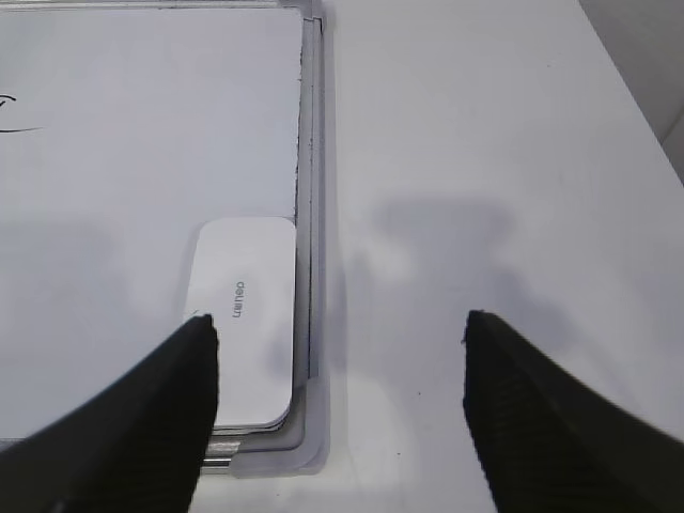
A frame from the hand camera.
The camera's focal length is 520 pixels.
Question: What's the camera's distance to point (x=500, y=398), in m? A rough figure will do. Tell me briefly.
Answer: The camera is separated from point (x=500, y=398) by 0.10 m.

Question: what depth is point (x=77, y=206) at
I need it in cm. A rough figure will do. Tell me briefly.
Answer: From the lens, point (x=77, y=206) is about 38 cm away.

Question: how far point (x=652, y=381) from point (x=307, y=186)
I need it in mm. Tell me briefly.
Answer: As the crow flies, point (x=652, y=381) to point (x=307, y=186) is 256 mm.

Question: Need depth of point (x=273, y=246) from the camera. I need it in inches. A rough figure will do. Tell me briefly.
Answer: The depth of point (x=273, y=246) is 13 in.

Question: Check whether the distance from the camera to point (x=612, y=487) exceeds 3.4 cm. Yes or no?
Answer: Yes

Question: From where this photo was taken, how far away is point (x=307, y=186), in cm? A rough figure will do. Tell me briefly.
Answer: Looking through the camera, point (x=307, y=186) is about 39 cm away.

